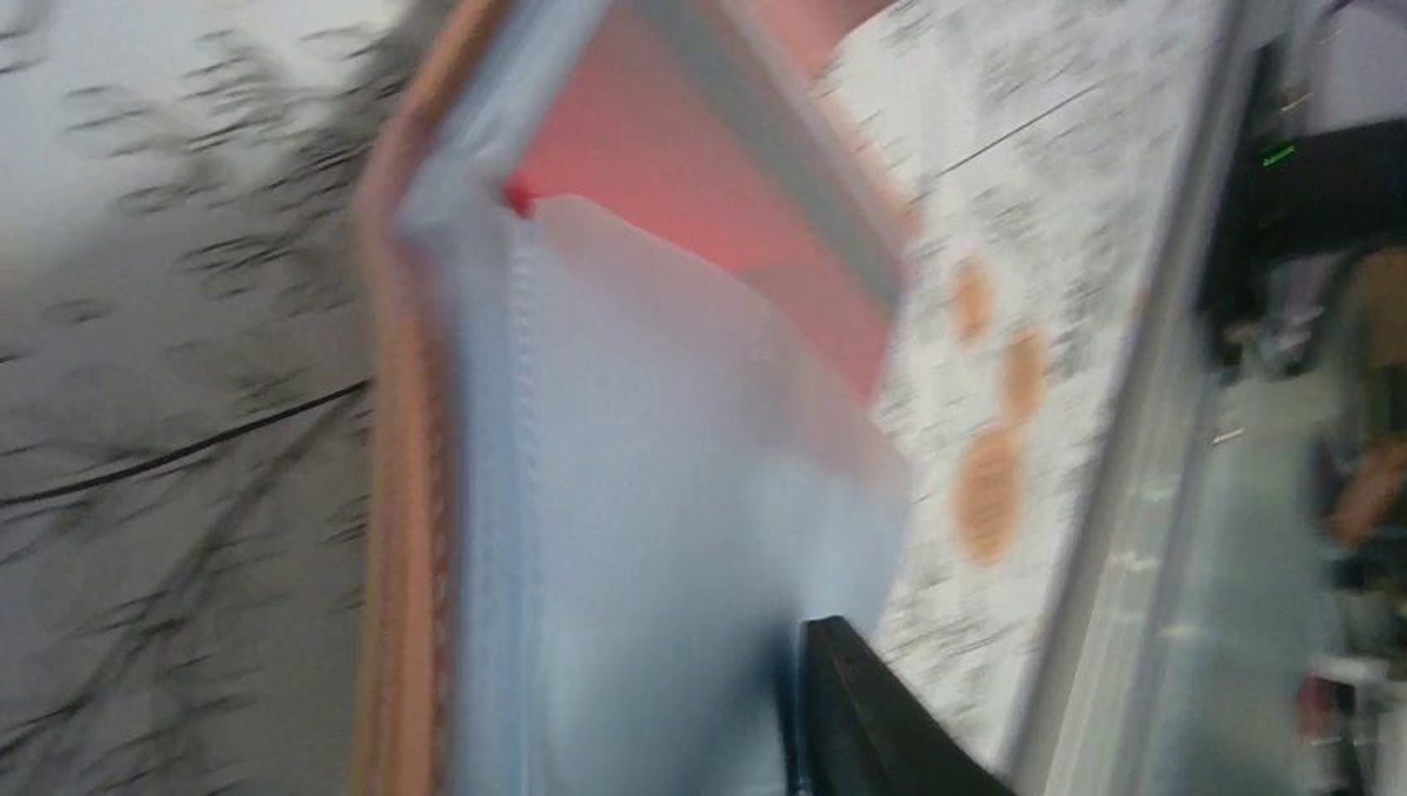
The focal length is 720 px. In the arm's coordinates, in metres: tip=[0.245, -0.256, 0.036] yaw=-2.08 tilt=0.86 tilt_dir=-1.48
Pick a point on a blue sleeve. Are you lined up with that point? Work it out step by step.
Blue sleeve: pixel (629, 496)
Spot straight below the gripper: (720, 655)
Gap right in the picture ≈ -0.012 m
Gap up in the picture ≈ 0.022 m
Picture right, in the arm's axes = (cos(yaw), sin(yaw)) = (cos(-2.08), sin(-2.08)) = (-0.487, -0.873)
Picture up, in the arm's axes = (-sin(yaw), cos(yaw)) = (0.873, -0.487)
Move = gap right · picture right + gap up · picture up = -0.012 · (-0.487, -0.873) + 0.022 · (0.873, -0.487) = (0.025, 0.000) m
Goal = tip + move = (0.245, -0.256) + (0.025, 0.000) = (0.270, -0.256) m
Length of the move = √(0.025² + 0.000²) = 0.025 m
Lined up (within 0.02 m)? 0.025 ≥ 0.02, so no
